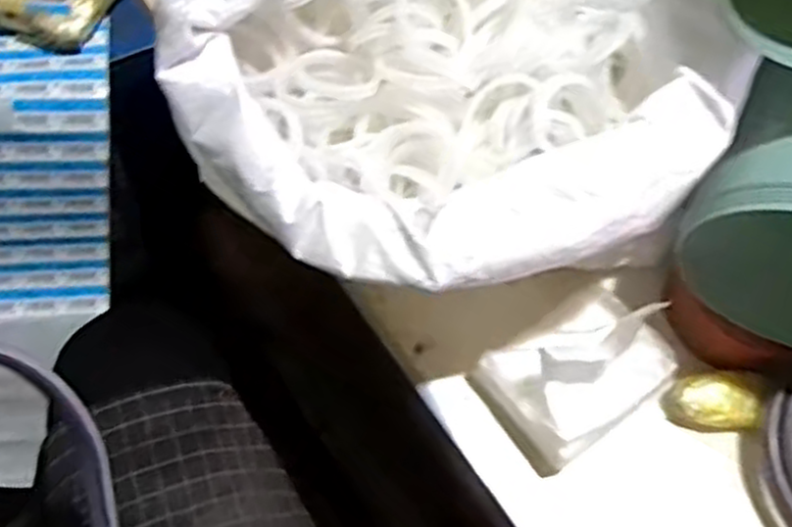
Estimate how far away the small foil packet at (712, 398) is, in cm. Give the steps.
Edges: (661, 402), (764, 402)
Physical size ≈ 7.6 cm
Apparent size = 764 - 661 = 103 px
Focal length ≈ 760 px
Distance = focal length * physical size / apparent size = 760 * 7.6 / 103 = 56.1 cm
